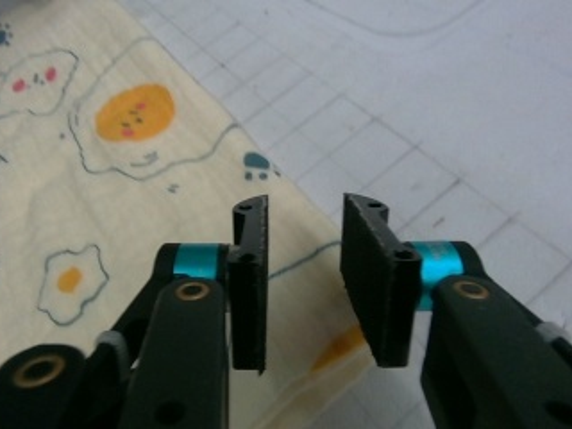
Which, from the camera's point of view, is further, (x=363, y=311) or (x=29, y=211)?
(x=29, y=211)

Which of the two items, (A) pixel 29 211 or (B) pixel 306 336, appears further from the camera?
(A) pixel 29 211

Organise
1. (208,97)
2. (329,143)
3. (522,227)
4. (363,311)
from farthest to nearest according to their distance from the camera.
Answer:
(208,97)
(329,143)
(522,227)
(363,311)

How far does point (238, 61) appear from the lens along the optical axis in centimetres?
18.3

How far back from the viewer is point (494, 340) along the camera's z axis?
0.183 ft

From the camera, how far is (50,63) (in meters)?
0.219

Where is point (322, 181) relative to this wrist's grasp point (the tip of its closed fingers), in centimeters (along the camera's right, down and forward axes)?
(1.0, -1.8, 2.8)

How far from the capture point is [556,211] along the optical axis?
0.391ft

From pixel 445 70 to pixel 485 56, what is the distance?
0.016 meters

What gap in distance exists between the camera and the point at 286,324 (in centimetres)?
9.8

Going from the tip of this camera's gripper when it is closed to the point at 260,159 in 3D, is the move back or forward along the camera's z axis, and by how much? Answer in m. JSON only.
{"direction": "forward", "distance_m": 0.039}

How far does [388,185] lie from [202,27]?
0.136 m

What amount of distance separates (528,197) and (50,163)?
0.194m

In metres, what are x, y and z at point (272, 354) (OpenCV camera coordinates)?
(-0.003, 0.034, 0.095)

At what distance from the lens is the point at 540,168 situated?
0.416 feet

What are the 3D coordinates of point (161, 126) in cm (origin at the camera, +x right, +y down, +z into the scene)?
(-5.6, -4.0, 17.2)

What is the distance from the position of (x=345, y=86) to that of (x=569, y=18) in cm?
8.7

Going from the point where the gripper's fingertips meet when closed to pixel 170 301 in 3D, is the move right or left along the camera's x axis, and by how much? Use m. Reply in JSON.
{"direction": "left", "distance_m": 0.022}

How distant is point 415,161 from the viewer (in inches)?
5.40

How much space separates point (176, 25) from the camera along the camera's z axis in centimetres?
20.8

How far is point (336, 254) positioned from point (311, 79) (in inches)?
3.46

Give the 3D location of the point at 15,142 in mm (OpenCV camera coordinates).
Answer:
(-139, -37, 191)

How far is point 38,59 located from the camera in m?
0.224

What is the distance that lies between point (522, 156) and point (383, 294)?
88mm

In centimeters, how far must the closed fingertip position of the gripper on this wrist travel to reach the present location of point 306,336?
2.9

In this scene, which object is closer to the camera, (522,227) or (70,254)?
(522,227)

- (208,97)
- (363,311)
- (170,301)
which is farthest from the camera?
(208,97)
